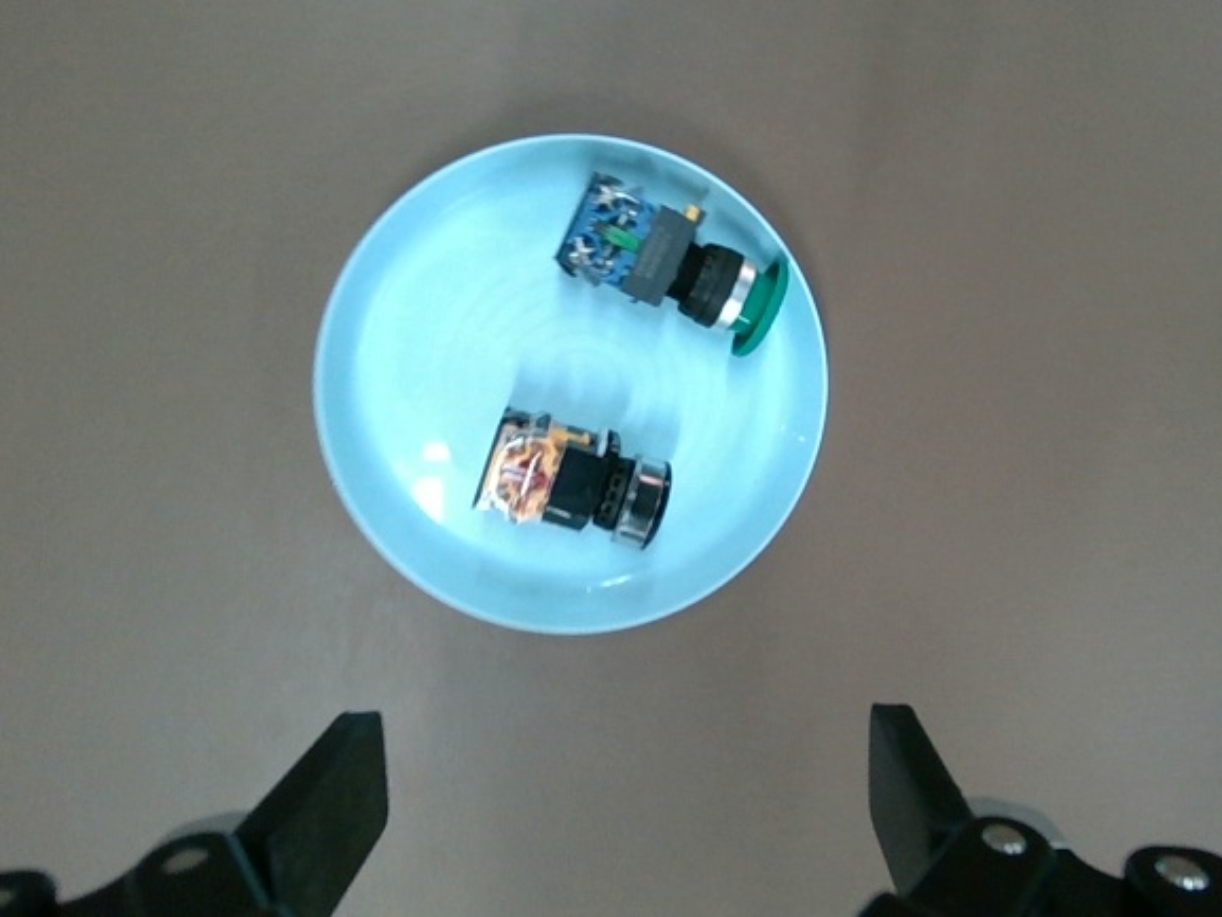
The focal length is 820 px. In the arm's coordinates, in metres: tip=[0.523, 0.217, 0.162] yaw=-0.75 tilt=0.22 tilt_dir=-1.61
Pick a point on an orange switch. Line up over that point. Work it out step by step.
Orange switch: at (579, 483)
Going straight down, the gripper lands at: (599, 494)
Error right in the image ≈ -0.007 m
Error up in the image ≈ 0.004 m
Image right, in the arm's axes = (cos(yaw), sin(yaw)) = (cos(-0.75), sin(-0.75)) = (0.732, -0.682)
Image up, in the arm's axes = (-sin(yaw), cos(yaw)) = (0.682, 0.732)
Move = error right * image right + error up * image up = -0.007 * (0.732, -0.682) + 0.004 * (0.682, 0.732) = (-0.002, 0.008) m
Target = tip + move = (0.523, 0.217) + (-0.002, 0.008) = (0.521, 0.225) m
Distance to move = sqrt((-0.002)^2 + 0.008^2) = 0.008 m
Lined up already (within 0.02 m)? 0.008 < 0.02, so yes
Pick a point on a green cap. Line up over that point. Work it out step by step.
Green cap: at (765, 308)
Going straight down, the gripper lands at: (599, 494)
Error right in the image ≈ 0.062 m
Error up in the image ≈ 0.065 m
Image right, in the arm's axes = (cos(yaw), sin(yaw)) = (cos(-0.75), sin(-0.75)) = (0.732, -0.682)
Image up, in the arm's axes = (-sin(yaw), cos(yaw)) = (0.682, 0.732)
Move = error right * image right + error up * image up = 0.062 * (0.732, -0.682) + 0.065 * (0.682, 0.732) = (0.090, 0.005) m
Target = tip + move = (0.523, 0.217) + (0.090, 0.005) = (0.613, 0.222) m
Distance to move = sqrt(0.090^2 + 0.005^2) = 0.090 m
Lined up already (within 0.02 m)? 0.090 >= 0.02, so no
